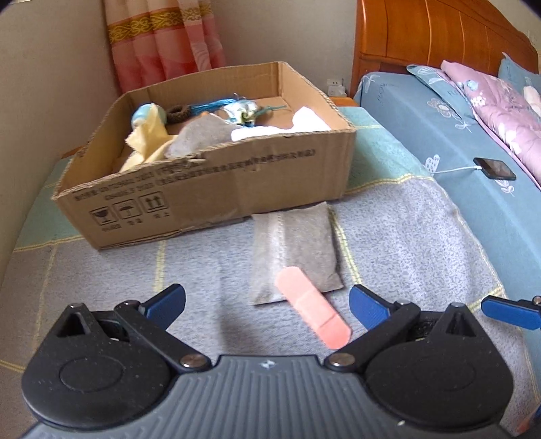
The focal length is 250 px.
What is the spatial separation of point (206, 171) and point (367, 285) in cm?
14.4

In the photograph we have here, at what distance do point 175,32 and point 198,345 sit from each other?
761 mm

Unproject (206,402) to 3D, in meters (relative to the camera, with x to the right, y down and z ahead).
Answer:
(-0.013, 0.037, 0.042)

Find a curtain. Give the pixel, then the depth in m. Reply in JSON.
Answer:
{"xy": [162, 37], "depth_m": 0.512}

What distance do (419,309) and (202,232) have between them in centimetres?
18.0

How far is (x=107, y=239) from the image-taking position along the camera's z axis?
0.196m

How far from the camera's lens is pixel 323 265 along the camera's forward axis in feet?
0.580

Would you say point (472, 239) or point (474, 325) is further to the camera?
point (472, 239)

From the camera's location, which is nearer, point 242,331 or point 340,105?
point 242,331

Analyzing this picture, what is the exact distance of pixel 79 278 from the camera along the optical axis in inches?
7.41

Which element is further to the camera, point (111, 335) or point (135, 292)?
point (135, 292)

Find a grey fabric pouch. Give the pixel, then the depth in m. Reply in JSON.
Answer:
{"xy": [294, 250], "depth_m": 0.183}

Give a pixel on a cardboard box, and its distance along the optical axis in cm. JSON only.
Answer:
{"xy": [216, 182], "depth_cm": 18.0}

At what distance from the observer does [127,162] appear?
0.785ft

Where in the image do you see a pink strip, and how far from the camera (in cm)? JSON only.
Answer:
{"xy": [313, 306], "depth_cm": 16.2}

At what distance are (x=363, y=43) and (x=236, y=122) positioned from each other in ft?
2.971

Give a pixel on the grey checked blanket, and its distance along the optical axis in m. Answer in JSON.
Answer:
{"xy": [406, 236], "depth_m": 0.198}

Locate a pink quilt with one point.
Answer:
[497, 101]

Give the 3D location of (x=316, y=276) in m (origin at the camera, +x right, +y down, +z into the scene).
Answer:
(0.034, 0.034, 0.172)

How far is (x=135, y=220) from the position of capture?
189 millimetres

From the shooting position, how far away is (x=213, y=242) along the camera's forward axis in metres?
0.207

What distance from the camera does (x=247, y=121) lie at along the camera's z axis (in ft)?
0.933

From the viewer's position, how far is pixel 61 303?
0.170 m
